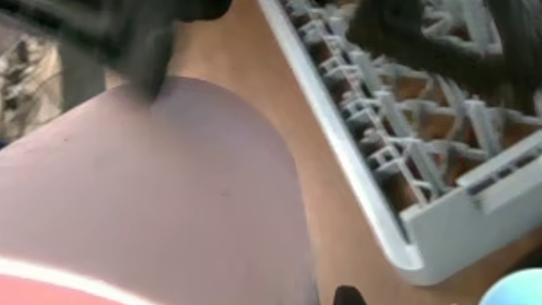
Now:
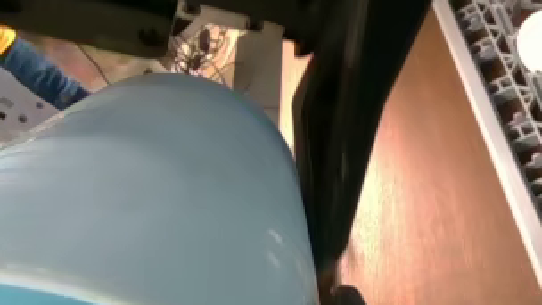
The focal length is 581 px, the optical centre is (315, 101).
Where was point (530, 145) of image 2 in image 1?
[362, 122]
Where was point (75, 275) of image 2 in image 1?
on the gripper
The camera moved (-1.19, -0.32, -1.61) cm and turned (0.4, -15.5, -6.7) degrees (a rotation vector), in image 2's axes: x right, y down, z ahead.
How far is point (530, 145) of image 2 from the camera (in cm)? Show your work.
Same point in image 1: (362, 122)
Lens distortion: small
Without the rotation = (362, 122) rotated by (-0.4, 15.5, 6.7) degrees = (524, 143)
Disparity in x = 524 − 530 = -6 px, too small to triangulate
Depth ≈ 53.6 cm
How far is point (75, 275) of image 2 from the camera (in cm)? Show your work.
Same point in image 1: it moves with the camera, so can't triangulate
Depth ≈ 5.9 cm
